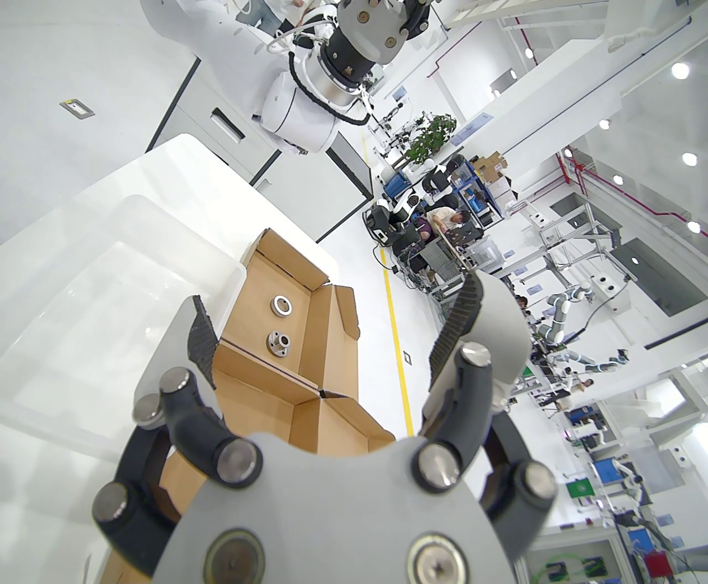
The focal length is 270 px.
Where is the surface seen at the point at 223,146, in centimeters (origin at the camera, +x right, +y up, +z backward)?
(-45.0, 50.6, -98.7)

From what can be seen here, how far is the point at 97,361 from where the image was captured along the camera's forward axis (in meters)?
0.318

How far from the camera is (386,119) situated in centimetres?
644.3

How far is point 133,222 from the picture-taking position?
40.0 cm

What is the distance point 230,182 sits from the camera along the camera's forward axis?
71.7 cm

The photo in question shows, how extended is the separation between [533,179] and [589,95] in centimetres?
286.3

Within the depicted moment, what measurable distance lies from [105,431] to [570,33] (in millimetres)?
7380

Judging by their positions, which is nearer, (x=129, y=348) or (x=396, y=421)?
(x=129, y=348)

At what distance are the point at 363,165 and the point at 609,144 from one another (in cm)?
651.0

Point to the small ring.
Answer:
(284, 304)

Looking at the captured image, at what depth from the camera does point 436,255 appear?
4287mm

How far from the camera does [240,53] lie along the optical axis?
0.345 m

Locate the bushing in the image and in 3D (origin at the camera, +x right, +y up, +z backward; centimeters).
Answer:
[279,341], at (-13.0, -12.0, -54.0)

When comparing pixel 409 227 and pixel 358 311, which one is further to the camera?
pixel 409 227

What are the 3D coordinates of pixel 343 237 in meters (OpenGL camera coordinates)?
(-0.013, 0.506, -3.046)

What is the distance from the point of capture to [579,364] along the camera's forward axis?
171.02 inches

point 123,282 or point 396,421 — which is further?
point 396,421

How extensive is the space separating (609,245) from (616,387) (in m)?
3.139

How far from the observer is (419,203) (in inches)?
167.71
